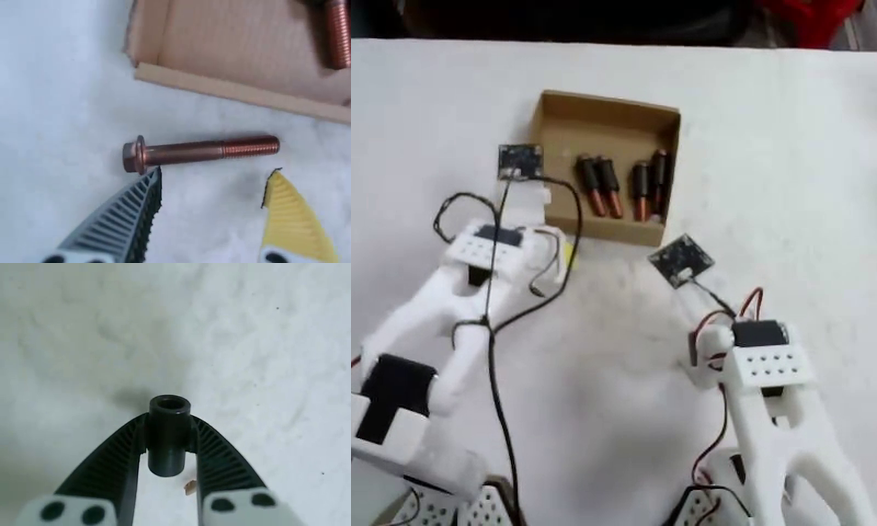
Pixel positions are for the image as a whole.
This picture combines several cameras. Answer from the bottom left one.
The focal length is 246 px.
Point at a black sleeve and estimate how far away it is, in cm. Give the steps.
Position in the image: (169, 444)
Endpoints: (171, 395), (171, 476)
Apparent span = 476 - 395 = 81 px
True span: about 4.1 cm
Distance from the camera = focal length * true span / apparent span = 246 * 4.1 / 81 = 12.5 cm
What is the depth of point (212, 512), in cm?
7.3
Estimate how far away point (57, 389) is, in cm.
13.5
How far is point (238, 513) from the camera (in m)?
0.072
